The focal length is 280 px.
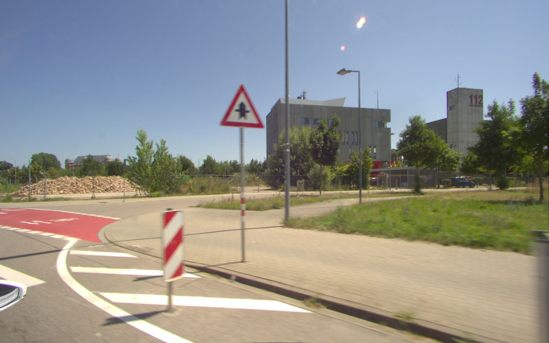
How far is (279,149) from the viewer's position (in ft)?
132

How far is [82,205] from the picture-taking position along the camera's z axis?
18398mm

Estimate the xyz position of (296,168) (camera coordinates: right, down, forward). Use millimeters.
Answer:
(2949, -1062, 37686)

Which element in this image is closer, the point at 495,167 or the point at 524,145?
the point at 524,145

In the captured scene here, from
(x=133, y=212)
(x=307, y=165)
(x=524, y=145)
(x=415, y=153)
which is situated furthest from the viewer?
(x=307, y=165)

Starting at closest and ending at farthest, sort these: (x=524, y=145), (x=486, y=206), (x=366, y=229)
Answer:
(x=366, y=229)
(x=486, y=206)
(x=524, y=145)

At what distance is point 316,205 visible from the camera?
16185mm

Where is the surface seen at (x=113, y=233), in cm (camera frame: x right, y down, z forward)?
(-474, 161, 826)

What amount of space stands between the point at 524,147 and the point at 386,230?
14828mm

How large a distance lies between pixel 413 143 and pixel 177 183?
23.6 m

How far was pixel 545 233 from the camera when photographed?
263 inches

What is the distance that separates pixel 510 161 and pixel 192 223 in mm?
33702

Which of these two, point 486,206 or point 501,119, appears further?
point 501,119

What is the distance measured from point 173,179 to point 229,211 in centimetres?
1723

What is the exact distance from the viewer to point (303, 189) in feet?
117

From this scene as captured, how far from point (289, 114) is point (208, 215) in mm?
5825

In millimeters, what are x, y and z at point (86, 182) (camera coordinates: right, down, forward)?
(-26152, 802, 39008)

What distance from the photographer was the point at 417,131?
2679 centimetres

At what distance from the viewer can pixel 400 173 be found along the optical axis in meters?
48.4

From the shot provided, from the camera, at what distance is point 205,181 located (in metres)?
32.2

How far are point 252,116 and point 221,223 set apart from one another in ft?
18.0

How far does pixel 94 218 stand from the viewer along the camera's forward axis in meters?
11.8

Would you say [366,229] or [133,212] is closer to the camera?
[366,229]
